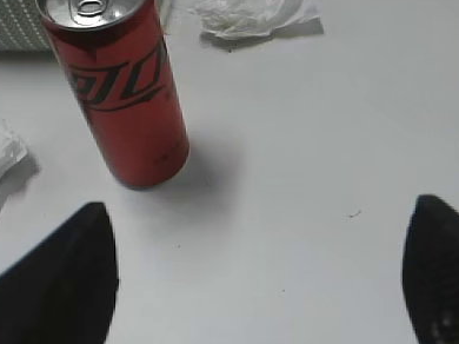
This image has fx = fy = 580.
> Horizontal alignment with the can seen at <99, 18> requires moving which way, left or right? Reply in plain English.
Relative to my fingers, the can seen at <99, 18> is on my left.
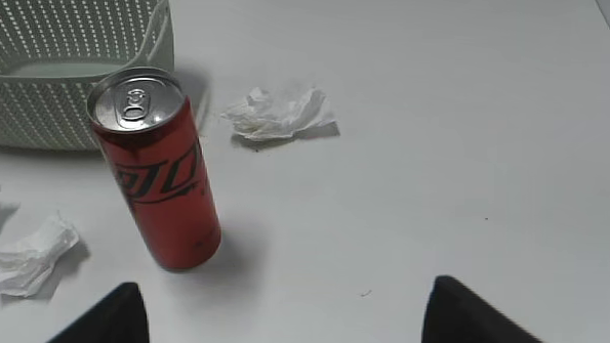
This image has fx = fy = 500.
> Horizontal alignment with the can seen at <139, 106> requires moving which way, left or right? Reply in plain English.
Relative to my fingers, the can seen at <139, 106> is on my left.
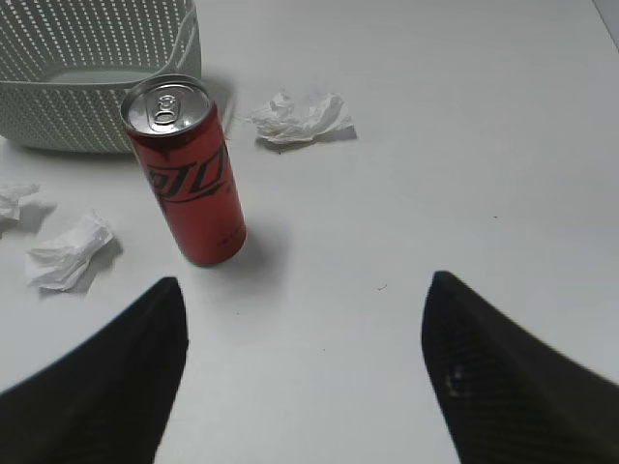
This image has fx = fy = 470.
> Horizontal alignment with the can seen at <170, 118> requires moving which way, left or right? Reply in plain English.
Relative to my fingers, the can seen at <170, 118> is on my left.
